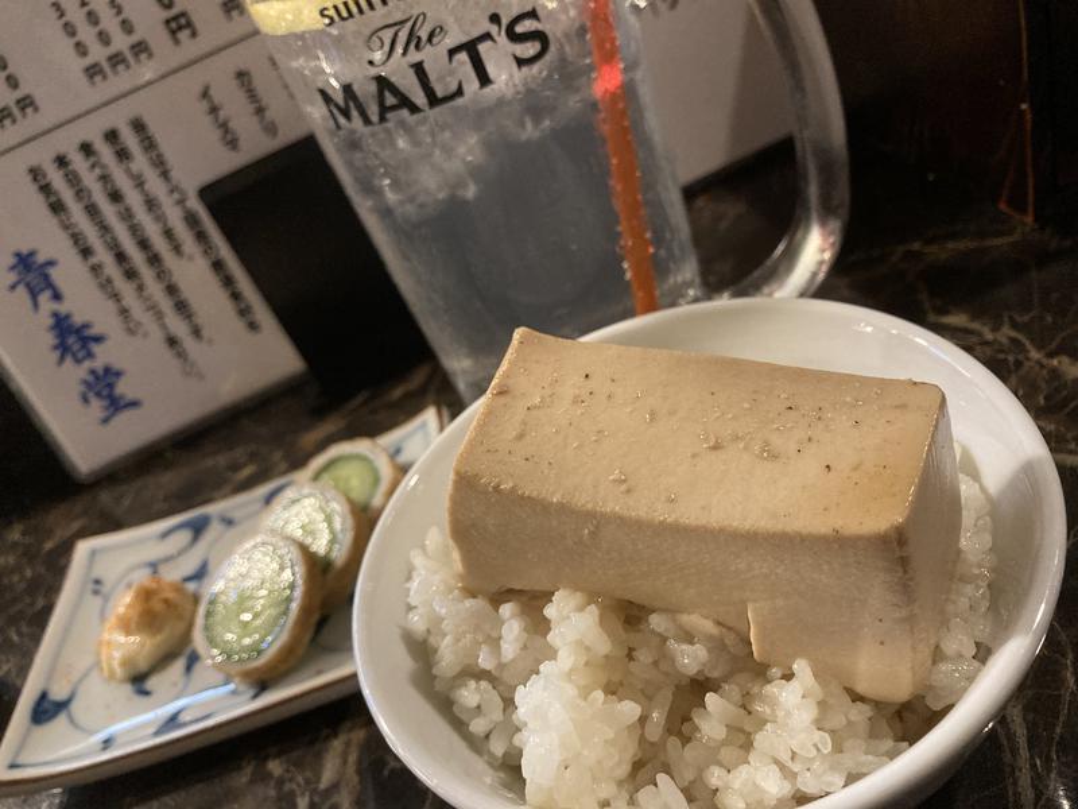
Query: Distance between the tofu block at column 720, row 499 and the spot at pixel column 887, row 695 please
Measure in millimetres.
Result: 47 millimetres.
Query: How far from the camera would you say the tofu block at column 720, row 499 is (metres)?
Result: 0.260 metres.
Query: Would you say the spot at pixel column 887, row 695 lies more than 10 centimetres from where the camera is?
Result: Yes.
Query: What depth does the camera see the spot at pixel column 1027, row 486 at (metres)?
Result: 0.270 metres.
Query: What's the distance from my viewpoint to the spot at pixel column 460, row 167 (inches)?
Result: 14.3 inches.
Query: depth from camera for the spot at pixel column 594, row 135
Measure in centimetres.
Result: 36.7 centimetres.
